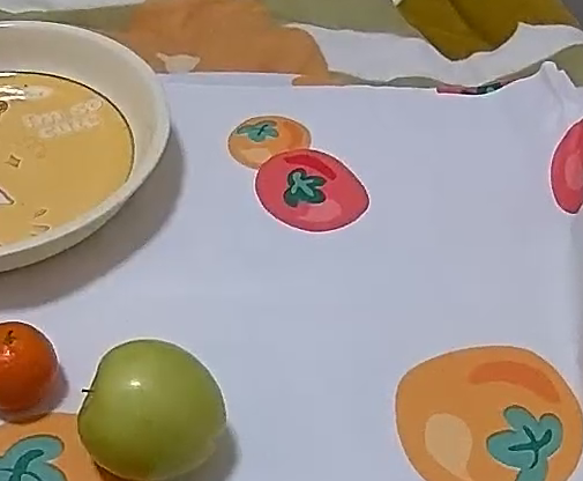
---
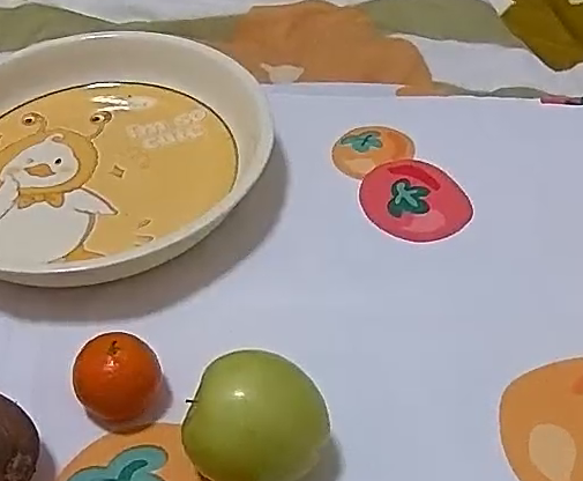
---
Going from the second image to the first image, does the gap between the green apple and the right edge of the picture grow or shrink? grow
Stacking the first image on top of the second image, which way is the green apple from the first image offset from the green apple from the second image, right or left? left
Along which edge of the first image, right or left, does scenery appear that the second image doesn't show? right
